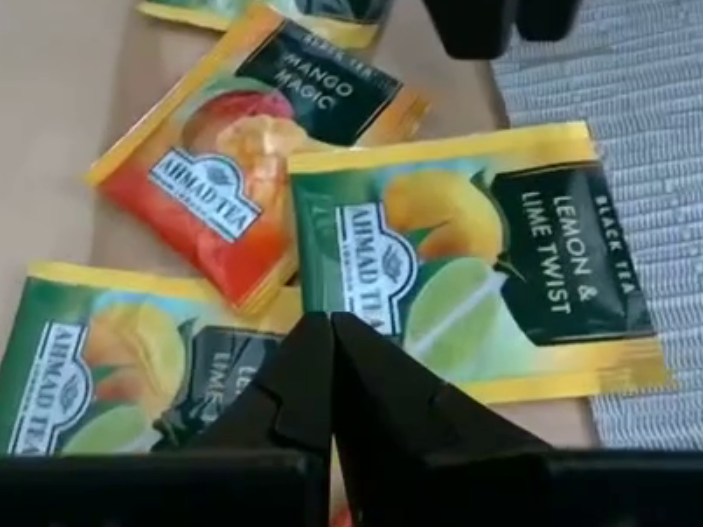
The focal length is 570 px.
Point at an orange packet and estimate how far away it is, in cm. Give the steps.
Location: (278, 97)
Opposite edges: (172, 244), (339, 49)
Size in the image = √((339 - 172)² + (244 - 49)²) = 257 px
Actual size ≈ 7.4 cm
Depth = focal length · actual size / size in the image = 570 · 7.4 / 257 = 16.4 cm
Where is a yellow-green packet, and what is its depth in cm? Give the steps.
Location: (460, 240)
Opposite edges: (303, 292), (627, 253)
Size in the image = √((627 - 303)² + (292 - 253)²) = 326 px
Actual size ≈ 7.5 cm
Depth = focal length · actual size / size in the image = 570 · 7.5 / 326 = 13.1 cm
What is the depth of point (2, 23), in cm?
19.9
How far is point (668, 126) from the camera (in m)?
0.141
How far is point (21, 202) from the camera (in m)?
0.168
